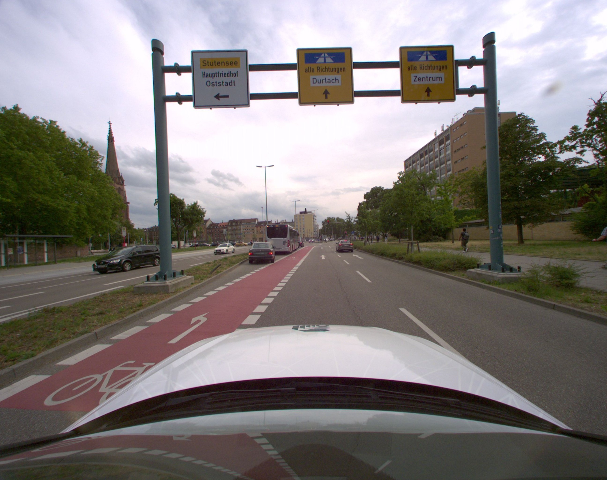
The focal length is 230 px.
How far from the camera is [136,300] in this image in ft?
18.7

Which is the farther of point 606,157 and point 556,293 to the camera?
point 606,157

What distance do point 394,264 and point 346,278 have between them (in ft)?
17.4

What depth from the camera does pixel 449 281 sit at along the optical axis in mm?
7833

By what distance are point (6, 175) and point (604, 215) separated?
52.4 metres

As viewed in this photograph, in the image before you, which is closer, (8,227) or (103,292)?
(103,292)

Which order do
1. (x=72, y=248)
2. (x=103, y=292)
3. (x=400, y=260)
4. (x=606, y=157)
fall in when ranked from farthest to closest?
(x=72, y=248)
(x=606, y=157)
(x=400, y=260)
(x=103, y=292)

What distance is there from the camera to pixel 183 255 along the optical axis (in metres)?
31.6

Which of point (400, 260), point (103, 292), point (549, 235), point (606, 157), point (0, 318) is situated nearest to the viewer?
point (0, 318)

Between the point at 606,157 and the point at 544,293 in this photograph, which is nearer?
the point at 544,293

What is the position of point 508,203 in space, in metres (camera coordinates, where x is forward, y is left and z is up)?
(18.87, -16.64, 2.85)

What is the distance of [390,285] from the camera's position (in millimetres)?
7388

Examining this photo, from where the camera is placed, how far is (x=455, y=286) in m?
6.89

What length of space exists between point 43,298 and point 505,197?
3309cm

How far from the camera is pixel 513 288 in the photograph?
604cm

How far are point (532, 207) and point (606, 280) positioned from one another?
1720cm

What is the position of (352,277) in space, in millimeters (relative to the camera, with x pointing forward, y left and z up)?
(9017, -1788, -1524)

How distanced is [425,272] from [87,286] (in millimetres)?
14197

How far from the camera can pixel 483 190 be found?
20566 millimetres

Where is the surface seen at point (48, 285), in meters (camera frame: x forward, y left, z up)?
(10.58, 12.08, -2.13)

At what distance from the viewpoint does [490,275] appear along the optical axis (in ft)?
23.5

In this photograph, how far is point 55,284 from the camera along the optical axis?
10783 mm

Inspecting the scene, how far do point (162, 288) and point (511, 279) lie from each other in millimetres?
10170
